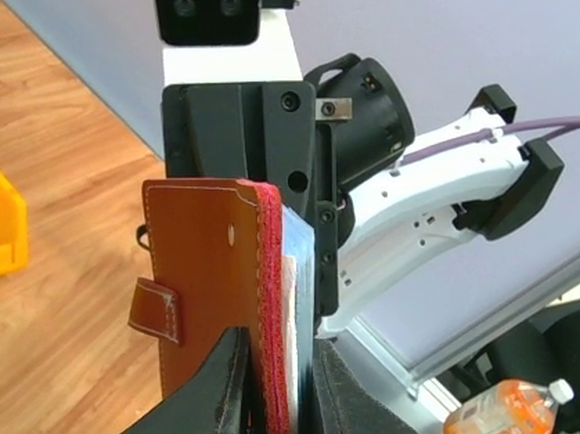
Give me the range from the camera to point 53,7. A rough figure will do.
38in.
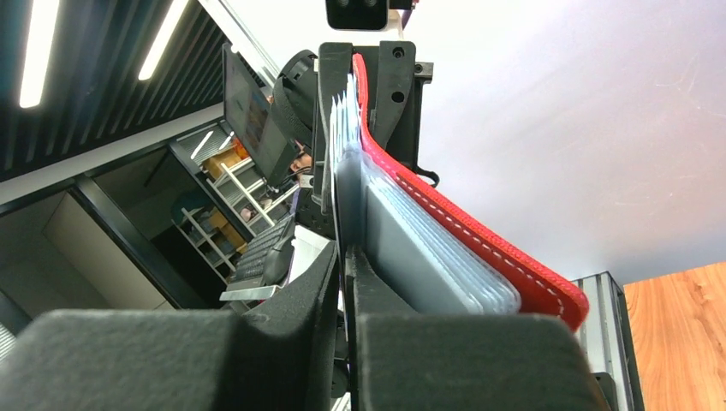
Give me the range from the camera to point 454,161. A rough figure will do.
26in.
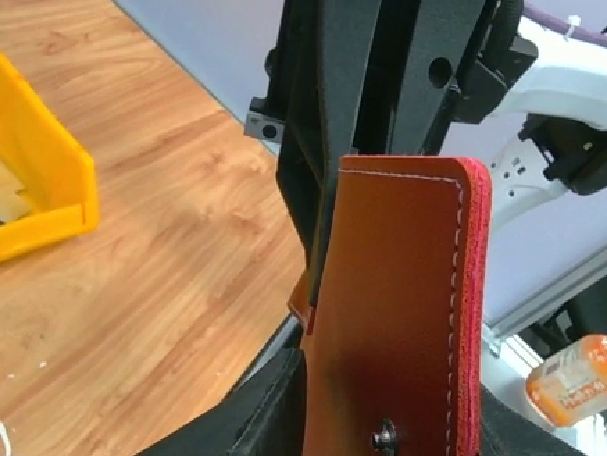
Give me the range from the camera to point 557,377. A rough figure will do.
34in.
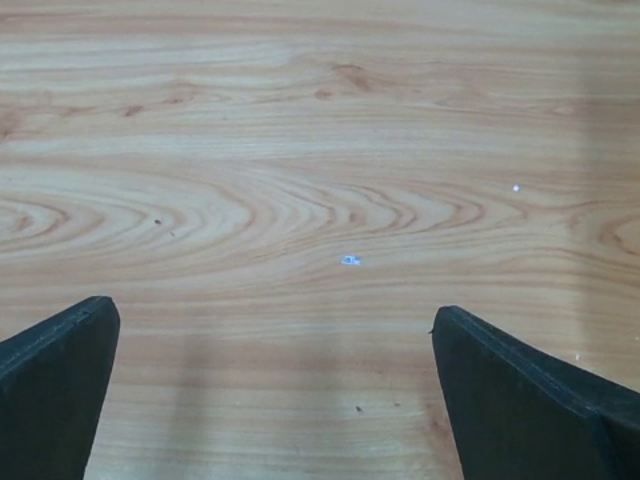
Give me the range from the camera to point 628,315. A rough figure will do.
9in.
